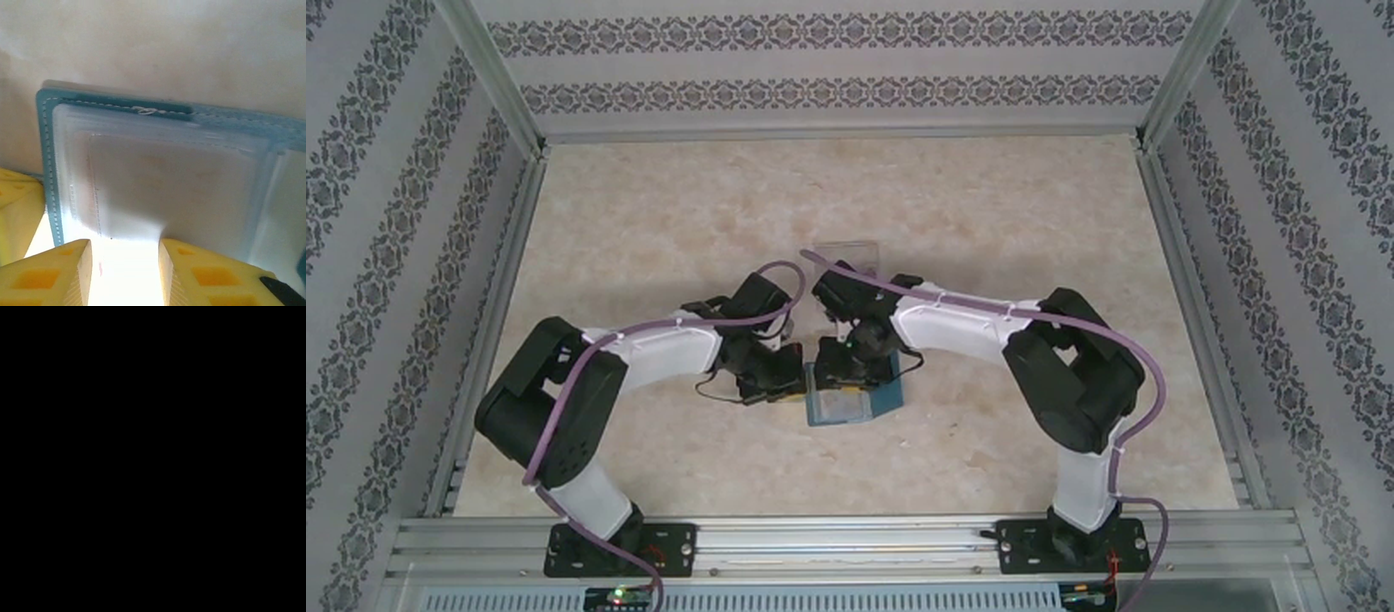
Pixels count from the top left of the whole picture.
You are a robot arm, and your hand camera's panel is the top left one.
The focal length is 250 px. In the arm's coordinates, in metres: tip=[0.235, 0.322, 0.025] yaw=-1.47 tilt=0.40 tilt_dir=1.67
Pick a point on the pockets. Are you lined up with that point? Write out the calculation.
Pockets: at (175, 179)
Spot straight below the gripper: (136, 230)
Gap right in the picture ≈ 0.014 m
Gap up in the picture ≈ 0.027 m
Picture right, in the arm's axes = (cos(yaw), sin(yaw)) = (cos(-1.47), sin(-1.47)) = (0.101, -0.995)
Picture up, in the arm's axes = (-sin(yaw), cos(yaw)) = (0.995, 0.101)
Move = gap right * picture right + gap up * picture up = 0.014 * (0.101, -0.995) + 0.027 * (0.995, 0.101) = (0.028, -0.011) m
Goal = tip + move = (0.235, 0.322) + (0.028, -0.011) = (0.263, 0.311) m
Length of the move = sqrt(0.028^2 + (-0.011)^2) = 0.030 m
Lined up (within 0.02 m)? 0.030 >= 0.02, so no
